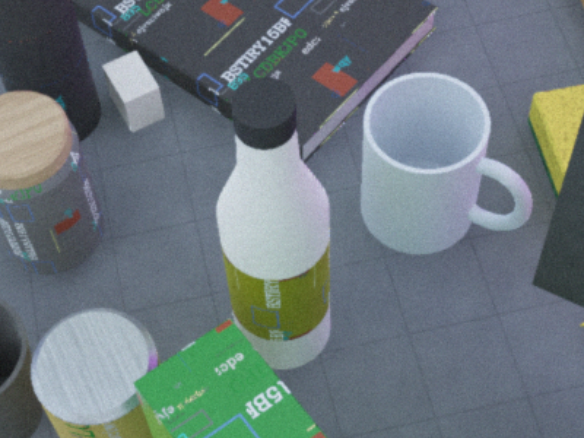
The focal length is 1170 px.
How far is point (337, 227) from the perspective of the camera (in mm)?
774

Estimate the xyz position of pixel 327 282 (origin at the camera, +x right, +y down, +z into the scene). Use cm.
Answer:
(2.0, 3.6, 66.9)

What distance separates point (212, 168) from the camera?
0.802m

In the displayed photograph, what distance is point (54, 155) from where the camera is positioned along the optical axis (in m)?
0.672

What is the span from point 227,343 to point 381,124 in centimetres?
25.1

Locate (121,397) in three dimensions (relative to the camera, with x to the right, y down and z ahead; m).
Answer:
(-0.086, 0.090, 0.583)

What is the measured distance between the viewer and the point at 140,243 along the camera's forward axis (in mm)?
773

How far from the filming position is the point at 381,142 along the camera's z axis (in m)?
0.761

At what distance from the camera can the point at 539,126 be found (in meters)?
0.787

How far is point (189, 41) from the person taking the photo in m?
0.833

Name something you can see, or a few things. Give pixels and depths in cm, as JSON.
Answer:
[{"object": "book", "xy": [253, 10], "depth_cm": 84.6}, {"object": "block", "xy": [133, 91], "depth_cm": 79.7}, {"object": "jar", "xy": [34, 181], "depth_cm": 67.3}]

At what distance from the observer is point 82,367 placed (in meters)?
0.592
